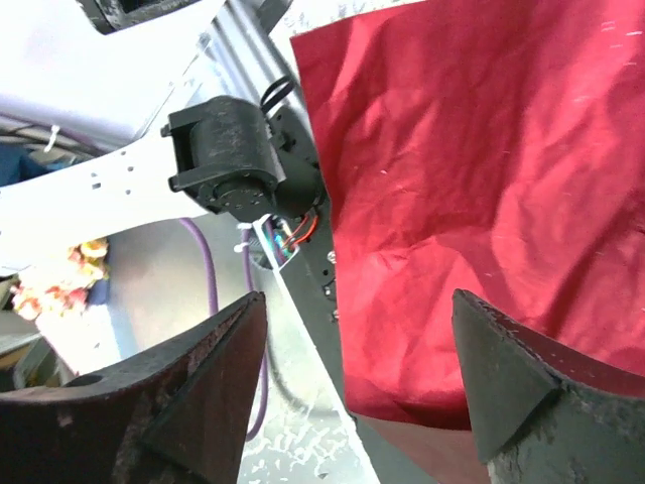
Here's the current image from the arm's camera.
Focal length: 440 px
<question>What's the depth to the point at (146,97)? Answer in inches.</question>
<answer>26 in</answer>
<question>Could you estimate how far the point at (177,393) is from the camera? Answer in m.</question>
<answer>0.08 m</answer>
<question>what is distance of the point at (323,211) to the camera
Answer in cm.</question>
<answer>44 cm</answer>
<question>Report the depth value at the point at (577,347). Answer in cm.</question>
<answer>28 cm</answer>
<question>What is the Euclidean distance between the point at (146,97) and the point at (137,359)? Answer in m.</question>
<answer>0.65 m</answer>
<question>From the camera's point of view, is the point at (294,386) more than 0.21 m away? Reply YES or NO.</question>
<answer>YES</answer>
